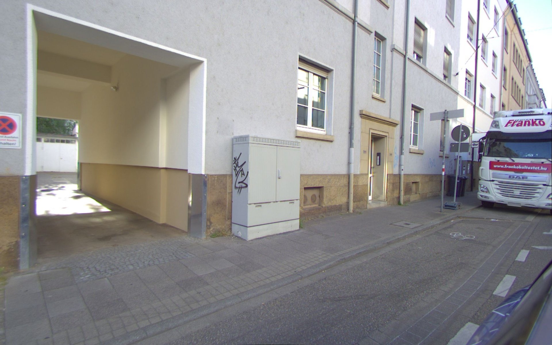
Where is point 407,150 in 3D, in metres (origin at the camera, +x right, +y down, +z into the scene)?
(5.29, -0.70, 11.16)

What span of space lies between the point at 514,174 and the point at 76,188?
17626mm

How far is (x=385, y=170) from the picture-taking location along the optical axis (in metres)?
10.0

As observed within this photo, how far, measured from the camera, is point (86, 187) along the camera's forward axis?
1193 centimetres

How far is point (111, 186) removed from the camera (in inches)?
363

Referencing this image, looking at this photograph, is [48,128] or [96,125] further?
[48,128]

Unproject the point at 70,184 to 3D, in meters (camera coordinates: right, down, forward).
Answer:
(-10.51, 0.76, 14.90)

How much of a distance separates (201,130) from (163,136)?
158 cm

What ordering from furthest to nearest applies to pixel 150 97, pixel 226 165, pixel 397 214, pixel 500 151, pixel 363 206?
pixel 500 151, pixel 363 206, pixel 397 214, pixel 150 97, pixel 226 165

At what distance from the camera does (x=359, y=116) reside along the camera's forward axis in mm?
8639

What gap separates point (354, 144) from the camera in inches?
331

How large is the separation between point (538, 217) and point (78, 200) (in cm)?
1476

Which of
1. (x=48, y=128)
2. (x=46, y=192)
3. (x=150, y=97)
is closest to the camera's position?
(x=150, y=97)

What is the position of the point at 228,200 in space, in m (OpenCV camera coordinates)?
(-0.84, 0.58, 5.44)

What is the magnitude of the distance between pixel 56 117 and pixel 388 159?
13.6 meters

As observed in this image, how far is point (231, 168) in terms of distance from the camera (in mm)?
5542

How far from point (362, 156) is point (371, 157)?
1.82 m

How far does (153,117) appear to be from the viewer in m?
6.43

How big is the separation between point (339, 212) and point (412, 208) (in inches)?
119

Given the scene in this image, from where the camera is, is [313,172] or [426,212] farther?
[426,212]

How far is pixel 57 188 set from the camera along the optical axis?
12743 millimetres

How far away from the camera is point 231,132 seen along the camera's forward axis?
547 cm

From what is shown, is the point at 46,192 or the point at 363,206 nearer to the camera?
the point at 363,206
